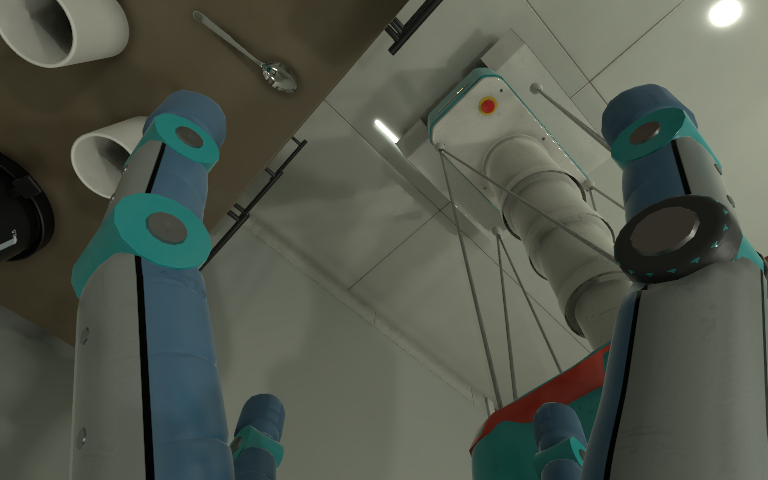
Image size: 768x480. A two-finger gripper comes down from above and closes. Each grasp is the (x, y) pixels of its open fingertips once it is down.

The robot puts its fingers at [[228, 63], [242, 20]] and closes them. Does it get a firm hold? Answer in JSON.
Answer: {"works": true}

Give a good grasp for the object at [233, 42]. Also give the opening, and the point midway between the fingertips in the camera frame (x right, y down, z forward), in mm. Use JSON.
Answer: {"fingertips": [[251, 68], [260, 45]], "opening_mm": 28, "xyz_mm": [-152, -217, 491]}

